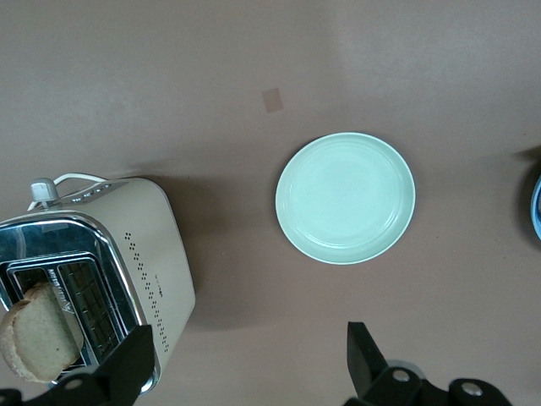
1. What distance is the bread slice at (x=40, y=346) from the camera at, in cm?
35.4 cm
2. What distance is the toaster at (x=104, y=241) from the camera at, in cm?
33.7 cm
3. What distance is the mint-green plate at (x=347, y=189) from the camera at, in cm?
48.3 cm
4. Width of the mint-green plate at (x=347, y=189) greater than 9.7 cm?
Yes
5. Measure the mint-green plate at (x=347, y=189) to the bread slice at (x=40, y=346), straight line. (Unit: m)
0.424 m
